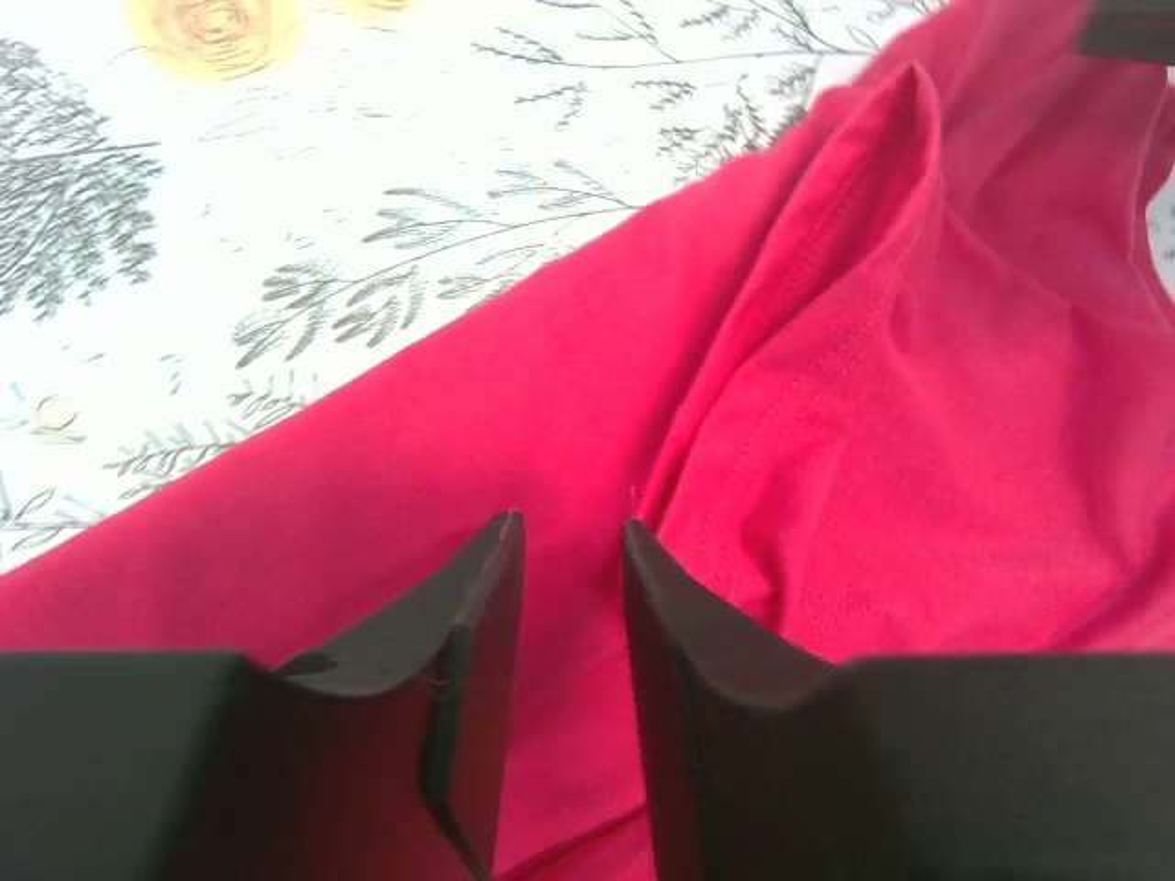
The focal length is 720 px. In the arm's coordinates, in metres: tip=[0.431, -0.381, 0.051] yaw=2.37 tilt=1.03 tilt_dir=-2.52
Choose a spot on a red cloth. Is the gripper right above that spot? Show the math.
Red cloth: at (867, 366)
Where the gripper would land: (542, 535)
Error right in the image ≈ 0.082 m
Error up in the image ≈ 0.043 m
Image right, in the arm's axes = (cos(yaw), sin(yaw)) = (cos(2.37), sin(2.37)) = (-0.717, 0.697)
Image up, in the arm's axes = (-sin(yaw), cos(yaw)) = (-0.697, -0.717)
Move = error right × image right + error up × image up = 0.082 × (-0.717, 0.697) + 0.043 × (-0.697, -0.717) = (-0.089, 0.026) m
Target = tip + move = (0.431, -0.381) + (-0.089, 0.026) = (0.342, -0.355) m
Distance to move = √((-0.089)² + 0.026²) = 0.093 m
Lined up (within 0.02 m)? 0.093 ≥ 0.02, so no
